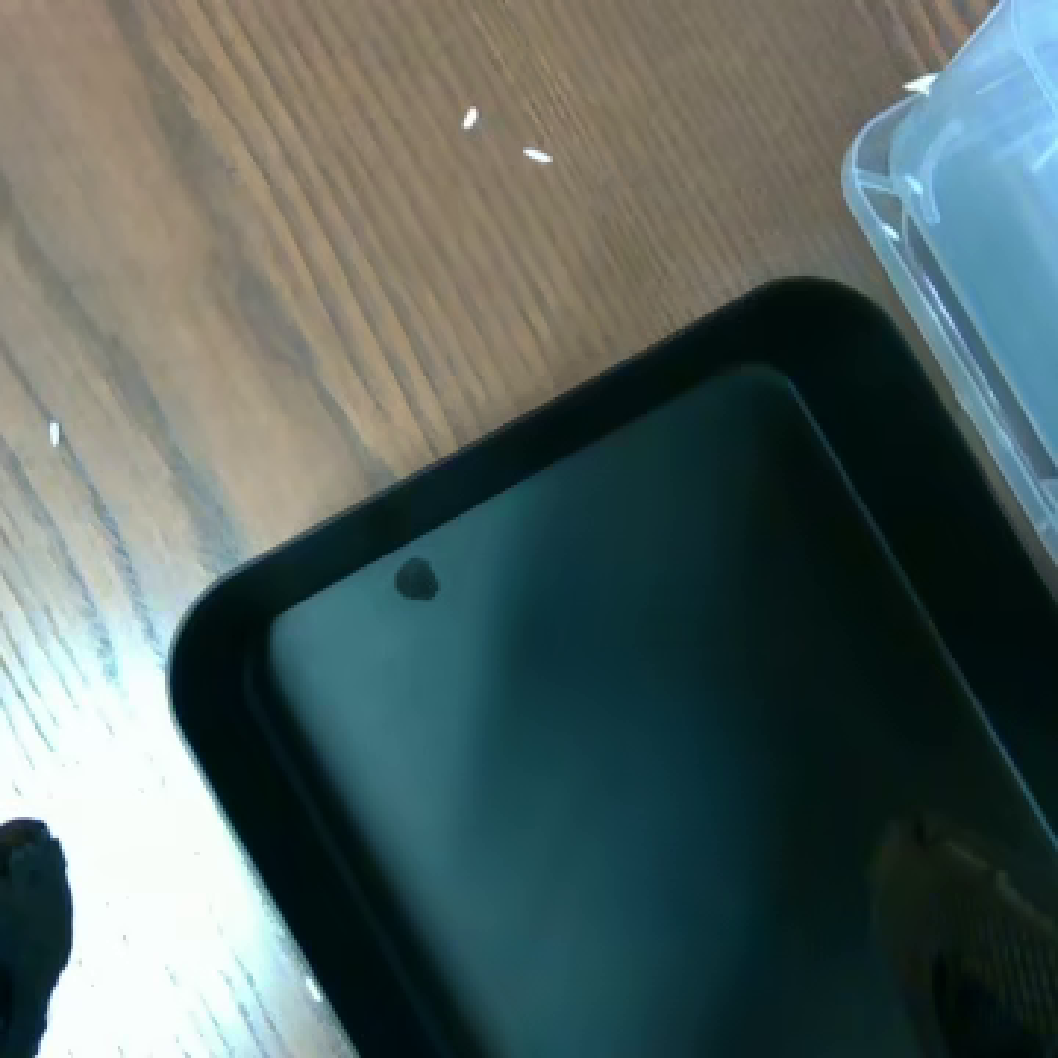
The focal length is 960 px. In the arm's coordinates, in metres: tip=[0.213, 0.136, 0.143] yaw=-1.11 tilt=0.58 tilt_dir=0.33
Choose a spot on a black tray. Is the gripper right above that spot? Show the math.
Black tray: at (580, 695)
Where the gripper would land: (409, 730)
Error right in the picture ≈ 0.045 m
Error up in the picture ≈ 0.010 m
Picture right, in the arm's axes = (cos(yaw), sin(yaw)) = (cos(-1.11), sin(-1.11)) = (0.445, -0.896)
Picture up, in the arm's axes = (-sin(yaw), cos(yaw)) = (0.896, 0.445)
Move = error right * picture right + error up * picture up = 0.045 * (0.445, -0.896) + 0.010 * (0.896, 0.445) = (0.029, -0.036) m
Goal = tip + move = (0.213, 0.136) + (0.029, -0.036) = (0.242, 0.100) m
Distance to move = sqrt(0.029^2 + (-0.036)^2) = 0.046 m
Lined up (within 0.02 m)? 0.046 >= 0.02, so no
